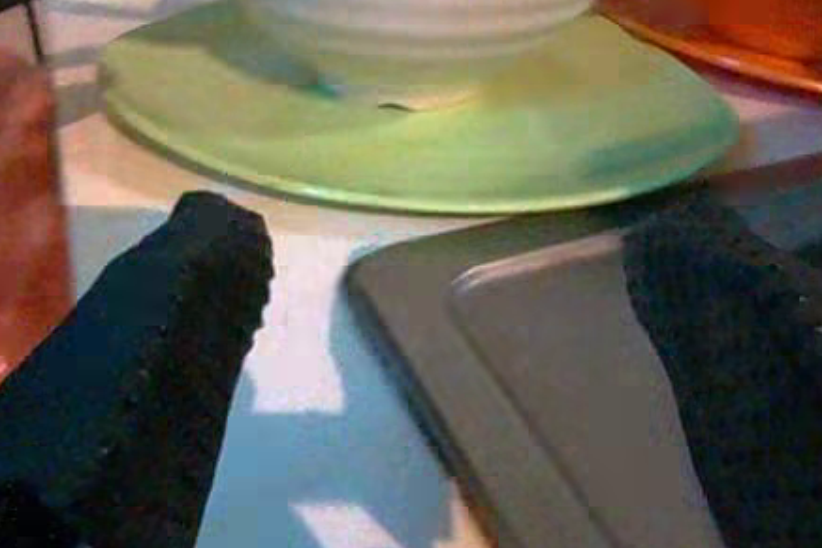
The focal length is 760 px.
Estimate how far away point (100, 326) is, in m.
0.07
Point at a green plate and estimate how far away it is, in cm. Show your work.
Location: (599, 119)
Edge pixels: (105, 99), (736, 122)
Span in the image = sqrt((736 - 105)^2 + (122 - 99)^2) = 631 px
Physical span ≈ 21.7 cm
Distance = focal length * physical span / span in the image = 760 * 21.7 / 631 = 26.1 cm
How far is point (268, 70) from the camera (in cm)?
29.5
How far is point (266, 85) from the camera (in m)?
0.28
